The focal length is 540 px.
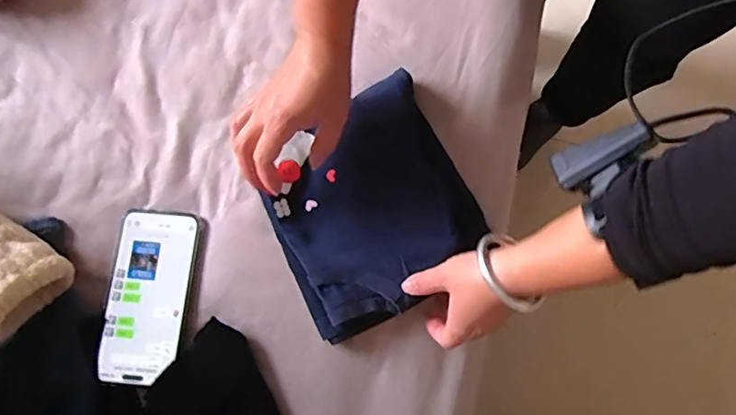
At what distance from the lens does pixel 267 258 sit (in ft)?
1.716

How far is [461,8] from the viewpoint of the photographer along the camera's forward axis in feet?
1.859

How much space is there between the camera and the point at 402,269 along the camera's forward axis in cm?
49.6

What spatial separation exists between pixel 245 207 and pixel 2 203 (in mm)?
236

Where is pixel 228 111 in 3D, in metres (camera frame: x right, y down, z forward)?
(-0.143, -0.099, 0.556)

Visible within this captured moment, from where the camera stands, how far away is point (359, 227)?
1.670 ft

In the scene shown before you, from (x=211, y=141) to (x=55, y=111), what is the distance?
0.539 ft

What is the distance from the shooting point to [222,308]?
0.517 m

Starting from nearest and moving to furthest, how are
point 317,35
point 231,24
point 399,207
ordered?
point 317,35 → point 399,207 → point 231,24

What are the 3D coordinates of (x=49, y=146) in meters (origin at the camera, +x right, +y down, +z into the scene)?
(-0.323, -0.061, 0.556)

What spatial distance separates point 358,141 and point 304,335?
192mm

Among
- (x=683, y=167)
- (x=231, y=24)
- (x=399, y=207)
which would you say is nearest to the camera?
(x=683, y=167)

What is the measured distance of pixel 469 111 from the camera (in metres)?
0.548

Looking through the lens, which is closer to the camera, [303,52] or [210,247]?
[303,52]

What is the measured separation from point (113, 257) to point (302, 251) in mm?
186

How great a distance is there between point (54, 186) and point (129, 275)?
122 mm

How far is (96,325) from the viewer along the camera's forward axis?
1.695 ft

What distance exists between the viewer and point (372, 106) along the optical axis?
521mm

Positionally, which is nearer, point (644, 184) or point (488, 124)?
point (644, 184)

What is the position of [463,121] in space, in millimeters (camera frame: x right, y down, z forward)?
(98, -88, 547)

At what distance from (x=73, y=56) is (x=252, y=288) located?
0.309m

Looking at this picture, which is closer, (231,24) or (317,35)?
(317,35)

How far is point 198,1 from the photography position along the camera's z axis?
579mm
